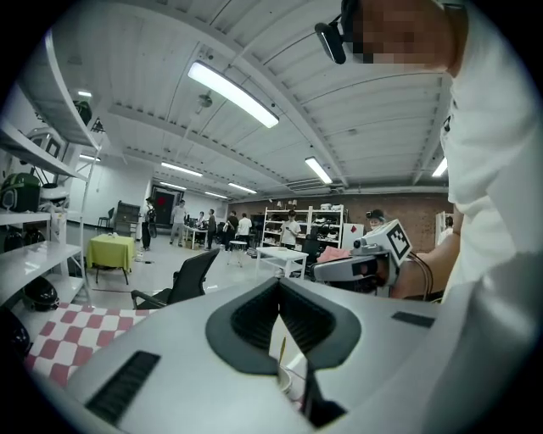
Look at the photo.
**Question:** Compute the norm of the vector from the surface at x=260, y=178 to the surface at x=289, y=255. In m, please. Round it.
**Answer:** Best guess: 3.2 m.

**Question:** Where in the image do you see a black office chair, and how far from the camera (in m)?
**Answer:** x=178, y=285, 0.6 m

